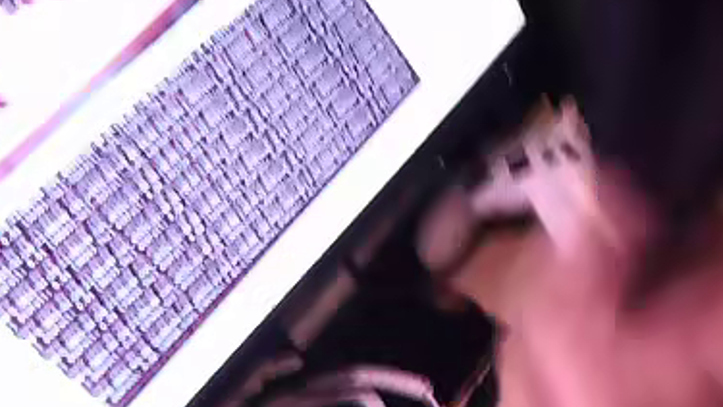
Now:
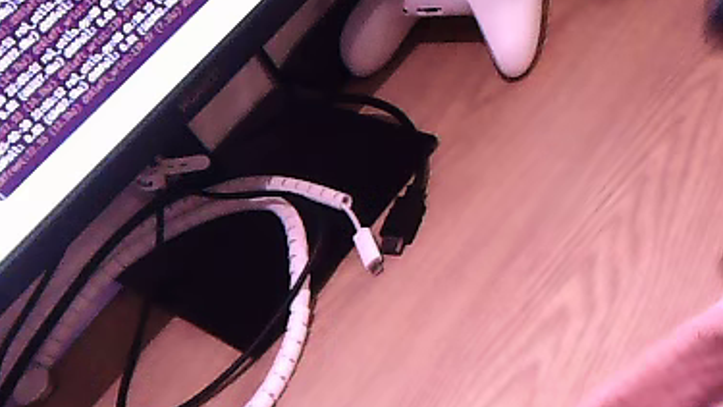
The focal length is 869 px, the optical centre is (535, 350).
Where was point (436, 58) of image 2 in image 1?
[502, 249]
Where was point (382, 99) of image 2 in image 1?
[455, 290]
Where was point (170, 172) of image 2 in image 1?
[267, 376]
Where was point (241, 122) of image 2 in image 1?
[328, 323]
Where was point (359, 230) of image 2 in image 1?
out of view
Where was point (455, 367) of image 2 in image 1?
out of view
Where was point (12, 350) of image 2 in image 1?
out of view
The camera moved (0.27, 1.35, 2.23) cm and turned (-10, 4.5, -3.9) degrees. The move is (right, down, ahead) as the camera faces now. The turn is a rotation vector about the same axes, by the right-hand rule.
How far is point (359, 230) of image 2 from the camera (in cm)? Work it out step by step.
Match in image 1: out of view, so can't triangulate
Depth: about 52.0 cm
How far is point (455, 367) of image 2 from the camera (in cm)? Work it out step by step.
Match in image 1: out of view, so can't triangulate
Depth: about 44.9 cm
